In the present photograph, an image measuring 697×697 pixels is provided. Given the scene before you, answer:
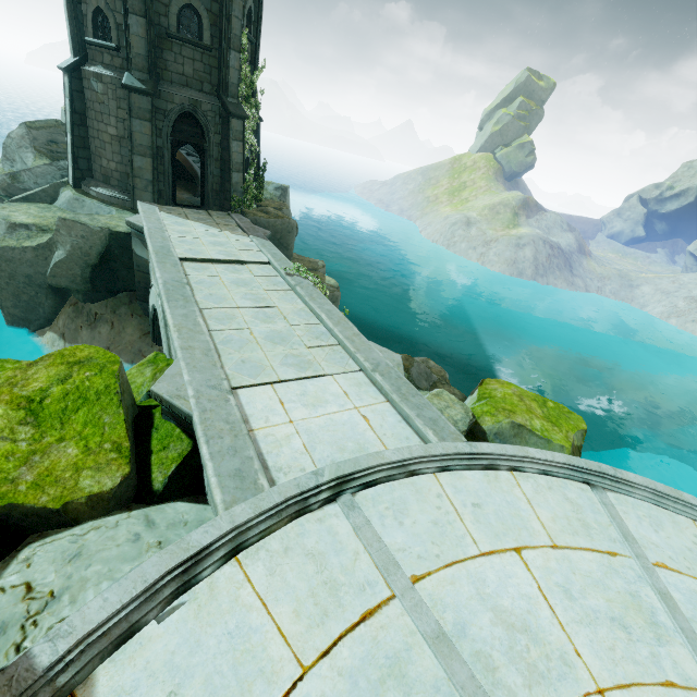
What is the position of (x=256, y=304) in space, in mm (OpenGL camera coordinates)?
(-2391, 1146, -9055)

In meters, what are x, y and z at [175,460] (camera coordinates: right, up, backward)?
(-2.69, -1.74, -5.42)

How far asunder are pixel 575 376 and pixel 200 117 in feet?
114

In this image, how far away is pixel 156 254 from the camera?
9.84 m

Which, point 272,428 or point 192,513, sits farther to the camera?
point 272,428

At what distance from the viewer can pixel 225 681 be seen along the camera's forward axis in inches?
117

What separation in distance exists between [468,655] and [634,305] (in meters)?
51.3

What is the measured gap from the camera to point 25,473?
4465 mm

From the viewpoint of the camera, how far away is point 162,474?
17.4ft

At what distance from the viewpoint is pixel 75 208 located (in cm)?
1440

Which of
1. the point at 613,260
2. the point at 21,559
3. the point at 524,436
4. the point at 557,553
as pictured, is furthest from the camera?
the point at 613,260

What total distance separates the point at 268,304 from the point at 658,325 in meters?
47.8

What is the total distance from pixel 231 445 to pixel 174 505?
1362 mm

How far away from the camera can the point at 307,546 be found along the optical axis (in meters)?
4.09

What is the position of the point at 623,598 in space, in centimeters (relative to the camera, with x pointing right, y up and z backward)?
(350, -318, -444)

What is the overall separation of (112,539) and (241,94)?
1727cm

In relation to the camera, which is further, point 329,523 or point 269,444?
point 269,444

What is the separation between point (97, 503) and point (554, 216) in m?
57.7

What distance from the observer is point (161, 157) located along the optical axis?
13898 mm

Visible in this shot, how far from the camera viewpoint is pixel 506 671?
3492 mm

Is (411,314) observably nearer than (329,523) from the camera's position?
No

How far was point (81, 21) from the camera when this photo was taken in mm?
12508

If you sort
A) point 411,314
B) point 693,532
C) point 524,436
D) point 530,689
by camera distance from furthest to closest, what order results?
point 411,314
point 524,436
point 693,532
point 530,689
